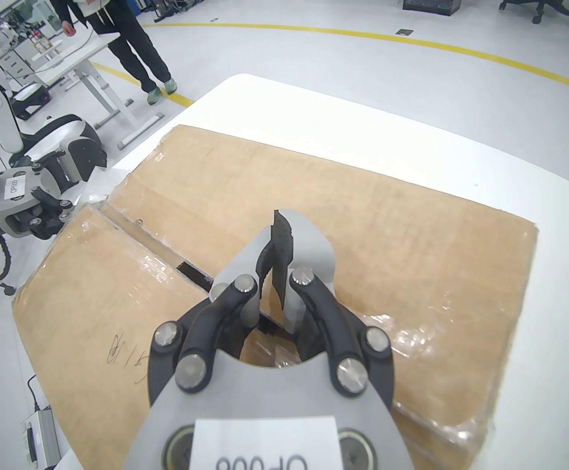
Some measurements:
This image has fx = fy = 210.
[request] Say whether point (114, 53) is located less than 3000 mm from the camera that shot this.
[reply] yes
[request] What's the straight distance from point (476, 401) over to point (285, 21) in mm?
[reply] 3134 mm
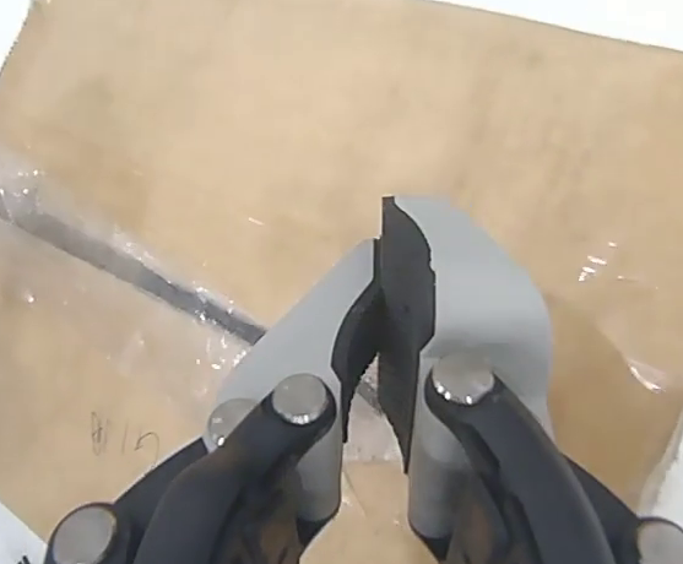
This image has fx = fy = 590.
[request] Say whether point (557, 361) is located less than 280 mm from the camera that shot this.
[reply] yes
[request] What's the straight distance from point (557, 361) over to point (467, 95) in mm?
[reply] 82 mm
